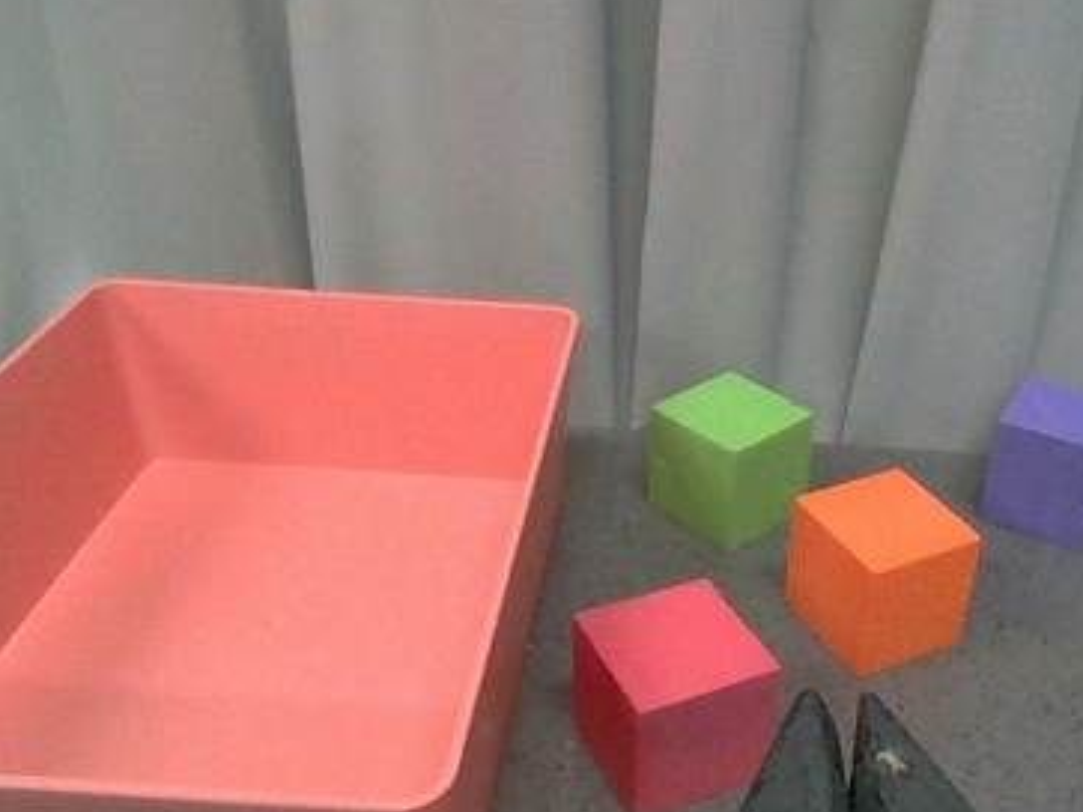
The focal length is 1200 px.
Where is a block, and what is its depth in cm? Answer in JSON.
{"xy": [881, 559], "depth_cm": 50.8}
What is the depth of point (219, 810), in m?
0.323
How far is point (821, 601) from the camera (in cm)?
54.6
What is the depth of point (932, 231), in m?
0.630
